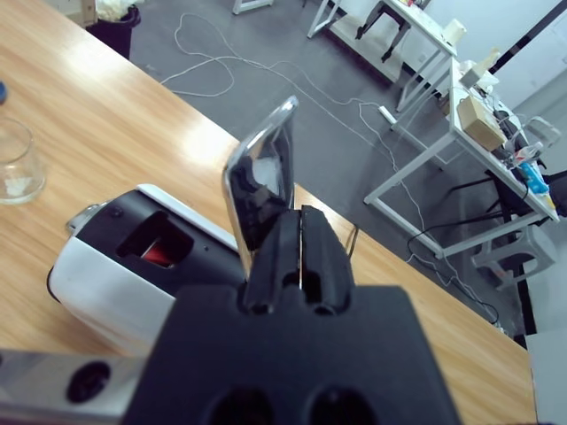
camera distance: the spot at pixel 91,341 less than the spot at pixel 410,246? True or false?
True.
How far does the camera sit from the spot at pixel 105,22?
Approx. 1.19 m.
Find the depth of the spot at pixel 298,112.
Approx. 2.11 m.
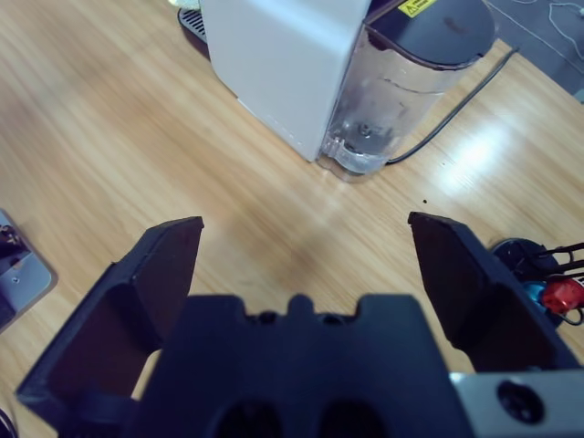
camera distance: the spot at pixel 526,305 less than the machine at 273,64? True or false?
True.
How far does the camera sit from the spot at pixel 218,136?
Approx. 0.32 m.
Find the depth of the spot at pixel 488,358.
Approx. 0.08 m.
